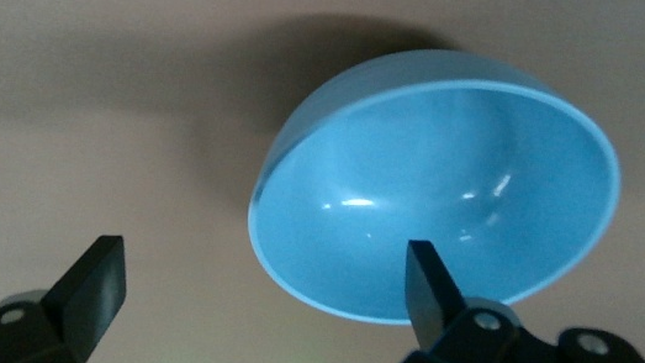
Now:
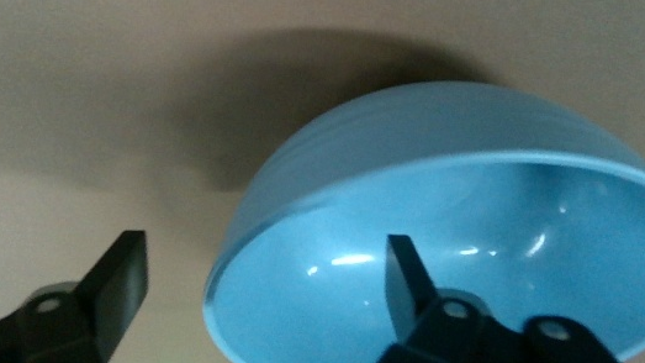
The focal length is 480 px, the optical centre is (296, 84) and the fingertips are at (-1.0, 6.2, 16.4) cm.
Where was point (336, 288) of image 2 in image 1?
[344, 222]
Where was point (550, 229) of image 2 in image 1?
[511, 168]
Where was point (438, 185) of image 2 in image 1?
[425, 140]
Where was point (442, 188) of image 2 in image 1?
[427, 142]
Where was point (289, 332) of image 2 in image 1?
[309, 251]
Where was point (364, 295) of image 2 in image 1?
[366, 231]
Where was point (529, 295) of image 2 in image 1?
[497, 226]
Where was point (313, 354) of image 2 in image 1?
[328, 271]
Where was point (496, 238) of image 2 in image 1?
[471, 182]
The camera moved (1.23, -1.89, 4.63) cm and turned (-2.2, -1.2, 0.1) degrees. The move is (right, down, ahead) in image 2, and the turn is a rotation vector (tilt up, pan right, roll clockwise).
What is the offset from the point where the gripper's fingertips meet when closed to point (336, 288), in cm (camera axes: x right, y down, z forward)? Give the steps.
In image 1: (344, 222)
Lens distortion: small
With the camera's turn undone = (344, 222) rotated by (2.2, 1.2, -0.1) degrees = (354, 202)
Disparity in y = 202 − 288 = -86 px
Pixels from centre = 202 − 84 = 118 px
Depth = (focal length × move down − pixels from centre × move ahead) / disparity = (480 × (-1.89) − 118 × 4.63) / (-86) = (-907.2 − 546.34) / (-86) = -1453.54 / (-86) = 16.9 cm
Right of the camera = (x − centre x) × depth / focal length = (336 − 296) × 16.9 / 480 = 1.4 cm
Down from the camera = (y − centre y) × depth / focal length = (288 − 84) × 16.9 / 480 = 7.2 cm
From the fingertips = (right, down, depth) − fingertips = (1.4, 7.2, 16.9) − (-1.0, 6.2, 16.4) = (2.4, 1.0, 0.5) cm
Is that point where the fingertips would close? maybe
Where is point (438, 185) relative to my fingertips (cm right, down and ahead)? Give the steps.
In image 1: (425, 140)
Lens distortion: small
With the camera's turn undone = (425, 140) rotated by (2.2, 1.2, -0.1) degrees = (435, 121)
Disparity in y = 121 − 185 = -64 px
Pixels from centre = 121 − 84 = 37 px
Depth = (focal length × move down − pixels from centre × move ahead) / disparity = (480 × (-1.89) − 37 × 4.63) / (-64) = (-907.2 − 171.31) / (-64) = -1078.51 / (-64) = 16.9 cm
Right of the camera = (x − centre x) × depth / focal length = (438 − 296) × 16.9 / 480 = 5.0 cm
Down from the camera = (y − centre y) × depth / focal length = (185 − 84) × 16.9 / 480 = 3.6 cm
From the fingertips = (right, down, depth) − fingertips = (5.0, 3.6, 16.9) − (-1.0, 6.2, 16.4) = (6.0, -2.6, 0.5) cm
Is that point where the fingertips would close? no
